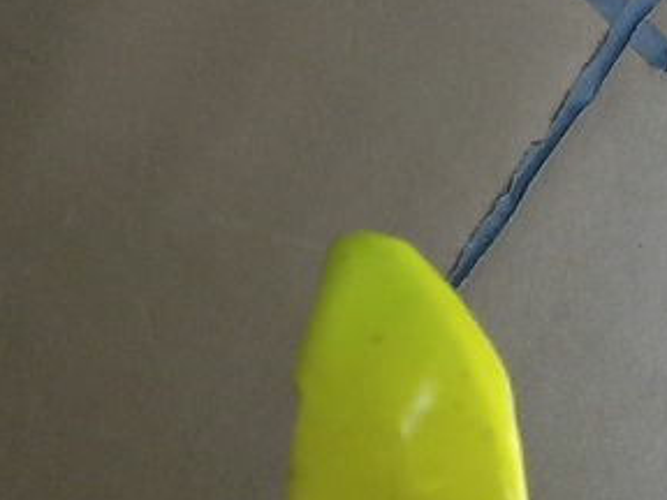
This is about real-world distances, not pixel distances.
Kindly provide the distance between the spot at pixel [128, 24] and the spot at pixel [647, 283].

Approximately 0.195 m

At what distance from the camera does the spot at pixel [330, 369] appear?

Approximately 0.136 m

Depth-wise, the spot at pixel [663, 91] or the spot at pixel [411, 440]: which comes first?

The spot at pixel [411, 440]

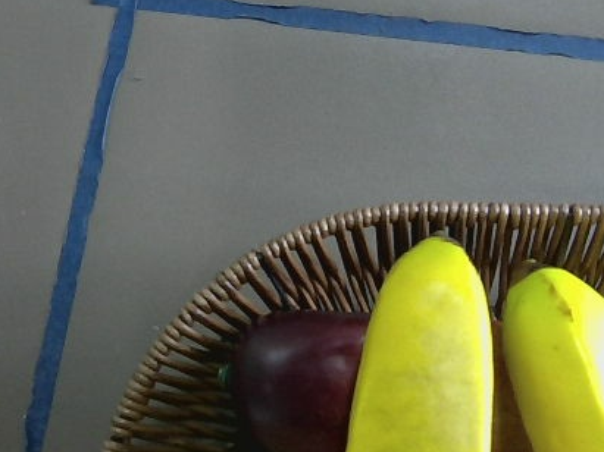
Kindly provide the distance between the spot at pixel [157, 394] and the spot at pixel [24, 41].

Approximately 0.179 m

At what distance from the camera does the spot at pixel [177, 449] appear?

Approximately 0.248 m

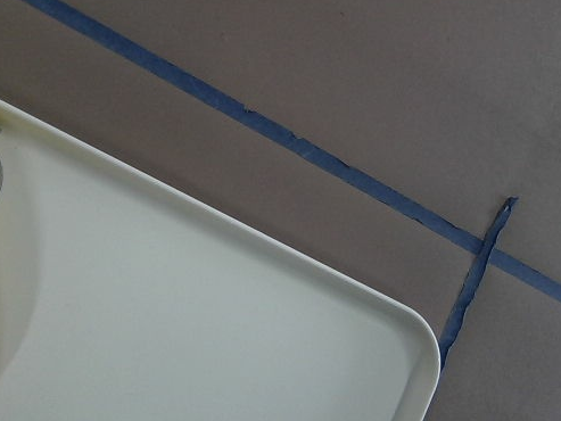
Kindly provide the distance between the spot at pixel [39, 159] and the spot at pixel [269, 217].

Approximately 0.122 m

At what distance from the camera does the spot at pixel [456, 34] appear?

Approximately 0.328 m

